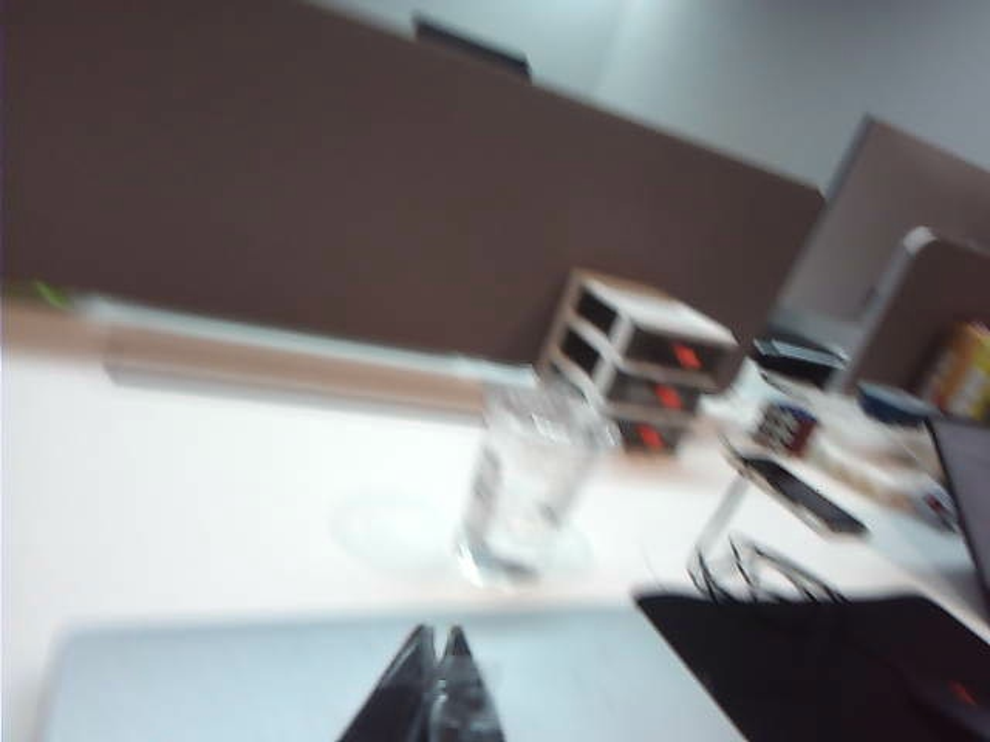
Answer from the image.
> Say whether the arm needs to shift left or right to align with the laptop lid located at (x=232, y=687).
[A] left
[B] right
[A] left
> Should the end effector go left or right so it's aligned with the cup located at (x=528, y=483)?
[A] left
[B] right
[B] right
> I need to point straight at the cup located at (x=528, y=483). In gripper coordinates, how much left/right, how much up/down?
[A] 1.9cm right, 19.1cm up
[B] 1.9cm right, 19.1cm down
[B] 1.9cm right, 19.1cm down
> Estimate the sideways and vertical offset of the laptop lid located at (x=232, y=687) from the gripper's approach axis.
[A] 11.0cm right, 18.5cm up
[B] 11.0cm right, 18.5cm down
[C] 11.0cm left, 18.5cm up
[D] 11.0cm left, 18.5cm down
[D] 11.0cm left, 18.5cm down
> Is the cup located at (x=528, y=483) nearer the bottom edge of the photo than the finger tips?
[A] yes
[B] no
[B] no
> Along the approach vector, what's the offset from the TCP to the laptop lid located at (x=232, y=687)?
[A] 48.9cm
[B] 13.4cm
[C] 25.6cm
[B] 13.4cm
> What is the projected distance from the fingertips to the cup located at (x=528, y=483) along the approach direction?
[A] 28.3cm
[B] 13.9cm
[A] 28.3cm
